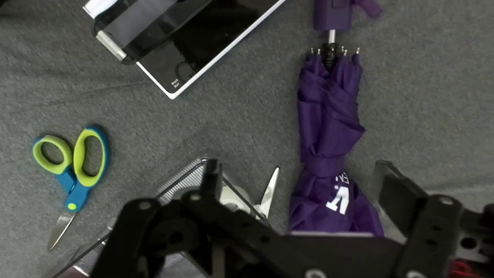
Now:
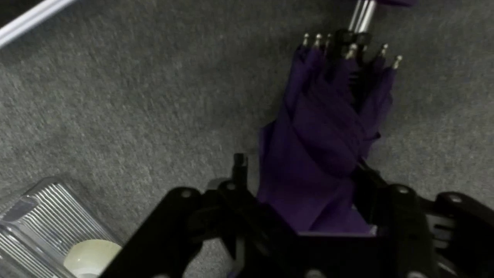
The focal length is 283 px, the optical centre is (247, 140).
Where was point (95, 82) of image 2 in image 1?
[222, 95]
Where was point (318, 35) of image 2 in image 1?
[318, 49]
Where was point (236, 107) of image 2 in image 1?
[290, 91]
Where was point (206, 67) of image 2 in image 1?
[273, 75]
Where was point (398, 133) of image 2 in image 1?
[374, 85]
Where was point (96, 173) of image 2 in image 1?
[223, 145]
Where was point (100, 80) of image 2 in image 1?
[224, 93]
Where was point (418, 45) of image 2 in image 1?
[369, 40]
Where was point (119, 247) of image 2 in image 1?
[238, 188]
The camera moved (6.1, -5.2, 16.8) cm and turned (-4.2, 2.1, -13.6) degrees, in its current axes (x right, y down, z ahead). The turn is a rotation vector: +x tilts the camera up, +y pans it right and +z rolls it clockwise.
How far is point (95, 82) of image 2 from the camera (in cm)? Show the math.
Match in image 1: (222, 95)
Lens distortion: small
Corrected for the turn = (222, 95) rotated by (4.2, -2.1, 13.6) degrees = (225, 67)
Shift in x = 225 − 95 = 130 px
Pixels from centre = 225 − 247 = -22 px
Depth = (focal length × move right − pixels from centre × move ahead) / shift = (283 × 6.1 − (-22) × 16.8) / 130 = (1726.3 − (-369.6)) / 130 = 2095.9 / 130 = 16.1 cm
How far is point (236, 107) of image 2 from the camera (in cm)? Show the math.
Match in image 1: (290, 91)
Lens distortion: small
Corrected for the turn = (290, 91) rotated by (4.2, -2.1, 13.6) degrees = (293, 80)
Shift in x = 293 − 236 = 57 px
Pixels from centre = 293 − 247 = 46 px
Depth = (focal length × move right − pixels from centre × move ahead) / shift = (283 × 6.1 − 46 × 16.8) / 57 = (1726.3 − 772.8) / 57 = 953.5 / 57 = 16.7 cm
